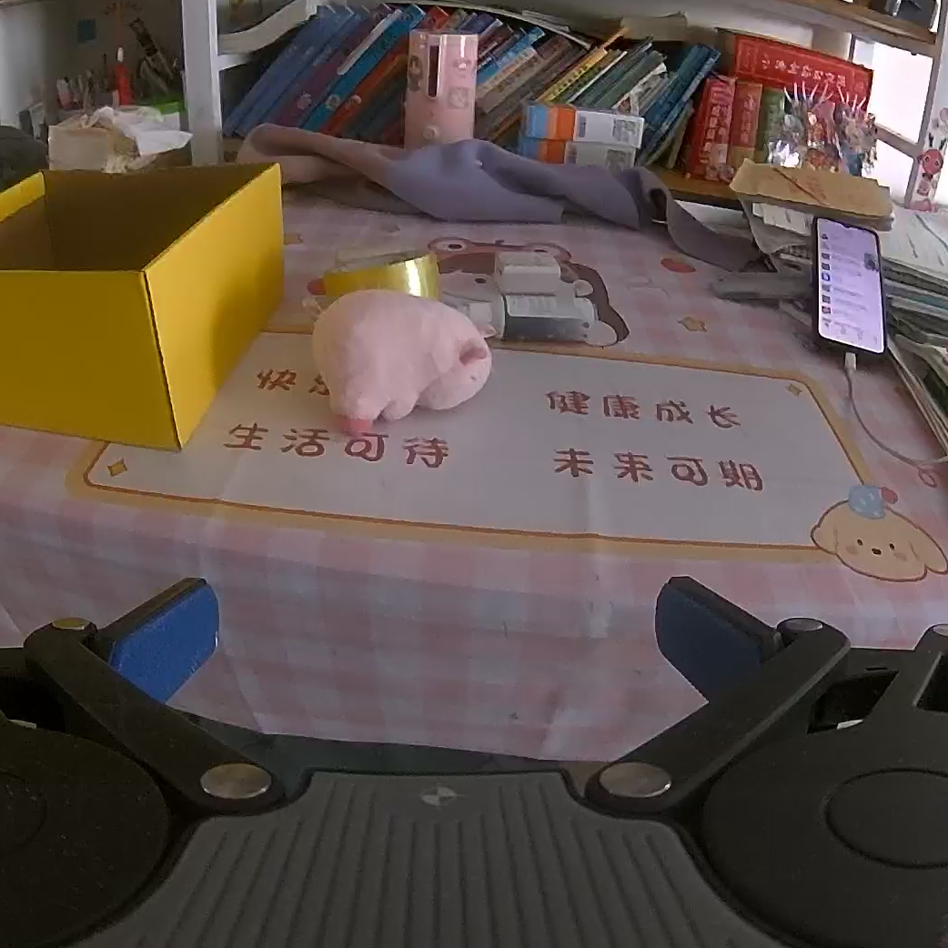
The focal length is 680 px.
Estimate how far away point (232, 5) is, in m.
0.813
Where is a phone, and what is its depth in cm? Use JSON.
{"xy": [848, 253], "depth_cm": 54.9}
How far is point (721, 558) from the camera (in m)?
0.336
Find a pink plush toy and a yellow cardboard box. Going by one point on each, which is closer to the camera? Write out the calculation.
Pink plush toy: at (388, 352), depth ≈ 38.5 cm
Yellow cardboard box: at (95, 307), depth ≈ 33.5 cm
Depths: 33.5 < 38.5
Closer to the camera: yellow cardboard box
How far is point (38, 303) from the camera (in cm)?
33.6
